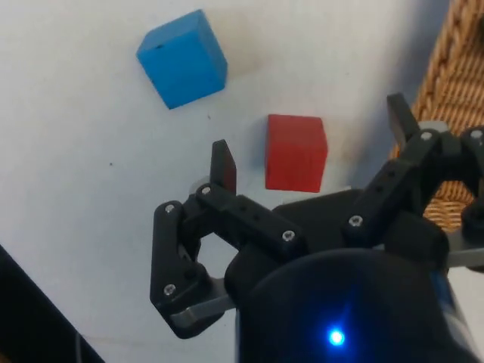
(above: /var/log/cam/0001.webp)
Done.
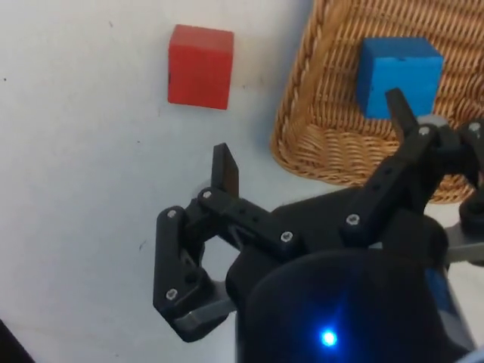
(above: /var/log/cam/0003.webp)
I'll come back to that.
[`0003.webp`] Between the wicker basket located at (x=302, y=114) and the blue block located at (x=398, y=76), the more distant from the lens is the wicker basket.
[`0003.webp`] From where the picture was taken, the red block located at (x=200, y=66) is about 35.5 cm away.
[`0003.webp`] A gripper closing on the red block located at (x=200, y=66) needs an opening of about 4.8 cm.
